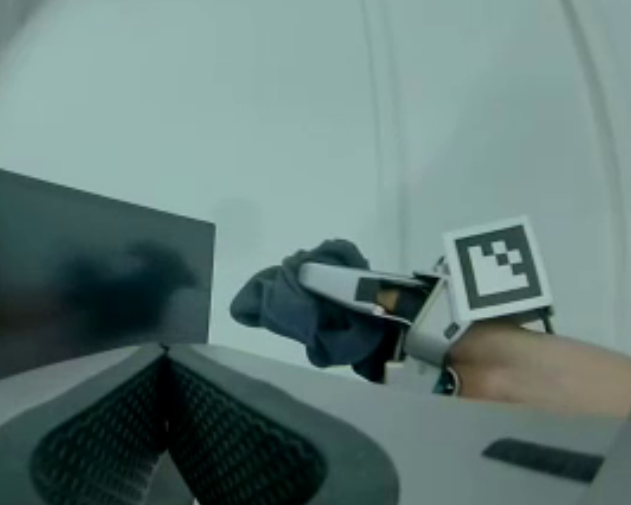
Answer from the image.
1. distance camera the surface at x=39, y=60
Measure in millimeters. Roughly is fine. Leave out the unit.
1309
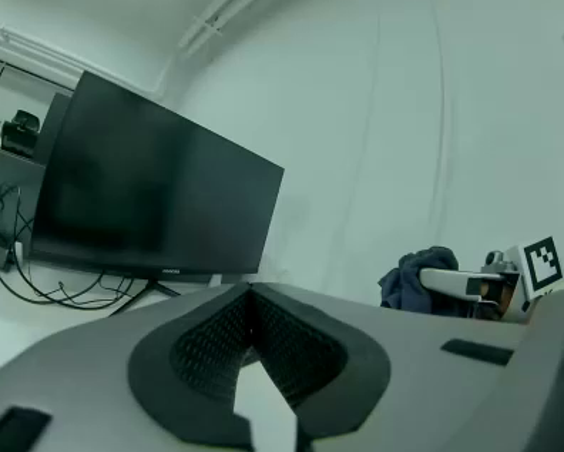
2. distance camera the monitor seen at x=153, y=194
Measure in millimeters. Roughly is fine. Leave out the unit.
397
